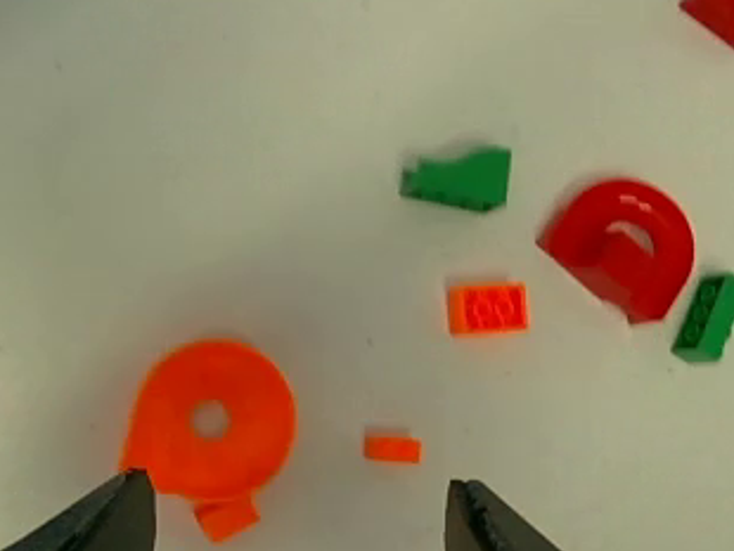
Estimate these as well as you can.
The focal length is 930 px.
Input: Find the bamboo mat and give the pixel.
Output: I don't see any bamboo mat in this image.
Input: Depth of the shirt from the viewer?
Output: I don't see the shirt anywhere in the frame.
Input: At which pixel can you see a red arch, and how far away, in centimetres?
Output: (x=619, y=244), 31.9 cm
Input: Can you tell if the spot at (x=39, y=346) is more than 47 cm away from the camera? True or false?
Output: False.
